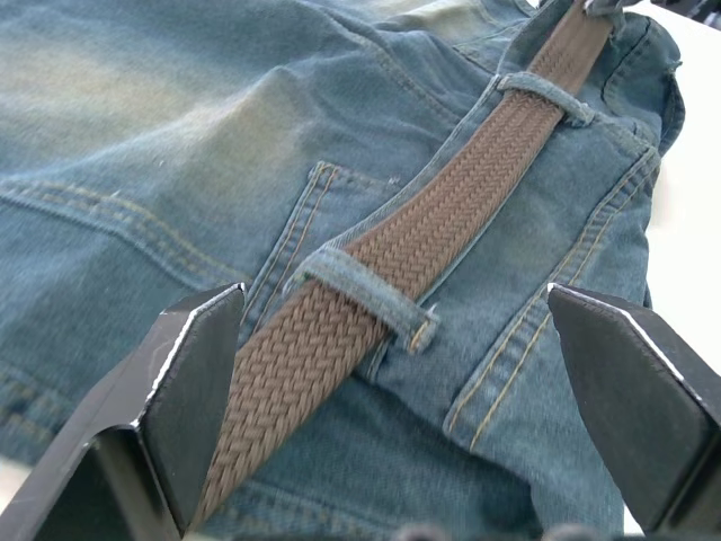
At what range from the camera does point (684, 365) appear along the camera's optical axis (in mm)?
65

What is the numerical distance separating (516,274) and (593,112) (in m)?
0.126

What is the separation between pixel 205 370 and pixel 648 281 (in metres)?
0.219

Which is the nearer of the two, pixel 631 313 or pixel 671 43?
pixel 631 313

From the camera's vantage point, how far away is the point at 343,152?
0.717 feet

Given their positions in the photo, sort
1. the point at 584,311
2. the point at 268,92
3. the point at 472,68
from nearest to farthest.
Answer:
the point at 584,311 → the point at 268,92 → the point at 472,68

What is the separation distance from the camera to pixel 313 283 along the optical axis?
153 mm

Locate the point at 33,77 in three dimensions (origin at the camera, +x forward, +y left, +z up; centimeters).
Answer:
(20.9, 15.6, 9.2)

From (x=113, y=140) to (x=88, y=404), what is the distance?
16.6 cm

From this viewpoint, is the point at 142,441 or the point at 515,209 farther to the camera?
the point at 515,209

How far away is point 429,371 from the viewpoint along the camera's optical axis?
0.146 metres

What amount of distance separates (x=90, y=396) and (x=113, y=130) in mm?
172

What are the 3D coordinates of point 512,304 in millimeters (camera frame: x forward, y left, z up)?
(171, -58, -13)

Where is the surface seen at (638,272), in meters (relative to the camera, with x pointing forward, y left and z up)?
(0.190, -0.119, 0.000)

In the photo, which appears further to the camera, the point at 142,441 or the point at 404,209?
the point at 404,209

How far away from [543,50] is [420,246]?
17.2 cm

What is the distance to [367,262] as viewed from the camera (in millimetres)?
161

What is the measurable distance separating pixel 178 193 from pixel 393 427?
0.122 m

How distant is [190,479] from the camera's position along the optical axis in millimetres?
69

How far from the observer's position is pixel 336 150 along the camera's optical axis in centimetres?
21.8

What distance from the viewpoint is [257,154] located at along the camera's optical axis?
0.666ft

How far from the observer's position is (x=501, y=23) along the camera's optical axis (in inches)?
14.37

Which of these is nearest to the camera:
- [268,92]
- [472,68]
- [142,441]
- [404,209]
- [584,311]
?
[142,441]
